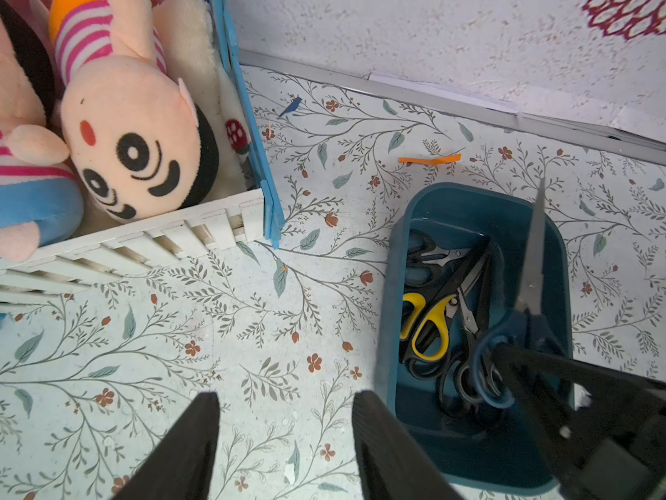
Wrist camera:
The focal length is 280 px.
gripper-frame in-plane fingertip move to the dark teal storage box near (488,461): Right by 0.18 m, then down by 0.20 m
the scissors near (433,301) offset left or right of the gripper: Right by 0.15 m
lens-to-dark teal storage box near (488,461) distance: 0.26 m
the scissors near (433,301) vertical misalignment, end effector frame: Down by 0.10 m
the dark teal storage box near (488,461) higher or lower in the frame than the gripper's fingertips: Lower
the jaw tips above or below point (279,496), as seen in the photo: Above
